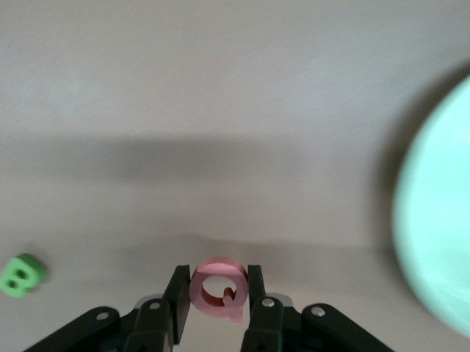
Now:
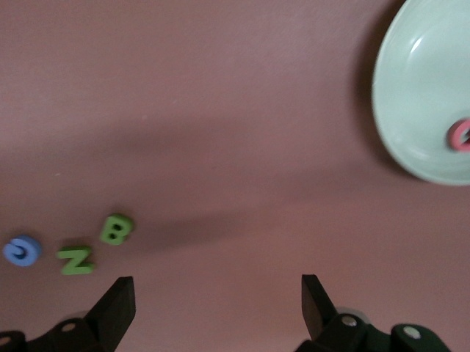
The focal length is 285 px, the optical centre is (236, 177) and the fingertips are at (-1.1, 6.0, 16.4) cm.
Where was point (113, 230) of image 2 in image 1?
[15, 277]
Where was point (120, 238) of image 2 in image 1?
[21, 289]
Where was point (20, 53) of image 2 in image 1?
out of view
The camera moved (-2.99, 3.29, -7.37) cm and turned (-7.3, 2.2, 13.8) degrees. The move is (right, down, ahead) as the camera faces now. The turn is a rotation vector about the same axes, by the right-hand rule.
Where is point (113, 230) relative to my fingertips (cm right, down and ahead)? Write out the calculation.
Match in image 1: (15, 277)
Lens distortion: small
Corrected for the turn = (15, 277) rotated by (7.3, -2.2, -13.8) degrees = (34, 290)
Disparity in x = 34 − 113 = -79 px
Pixels from centre = 34 − 236 = -202 px
Depth = (focal length × move right − pixels from centre × move ahead) ÷ disparity = (285 × (-2.99) − (-202) × (-7.37)) ÷ (-79) = (-852.15 − 1488.74) ÷ (-79) = -2340.89 ÷ (-79) = 29.6 cm
Right of the camera ≈ -12.9 cm
Down from the camera ≈ 5.6 cm
From the fingertips = (right, down, depth) − fingertips = (-12.9, 5.6, 29.6) − (-1.1, 6.0, 16.4) = (-11.8, -0.4, 13.2) cm
Between the fingers? no
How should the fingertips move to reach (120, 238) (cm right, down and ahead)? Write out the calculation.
Match in image 1: (21, 289)
Lens distortion: small
Corrected for the turn = (21, 289) rotated by (7.3, -2.2, -13.8) degrees = (43, 299)
Disparity in x = 43 − 120 = -77 px
Pixels from centre = 43 − 236 = -193 px
Depth = (focal length × move right − pixels from centre × move ahead) ÷ disparity = (285 × (-2.99) − (-193) × (-7.37)) ÷ (-77) = (-852.15 − 1422.41) ÷ (-77) = -2274.56 ÷ (-77) = 29.5 cm
Right of the camera ≈ -12.2 cm
Down from the camera ≈ 6.4 cm
From the fingertips = (right, down, depth) − fingertips = (-12.2, 6.4, 29.5) − (-1.1, 6.0, 16.4) = (-11.1, 0.4, 13.1) cm
Between the fingers? no
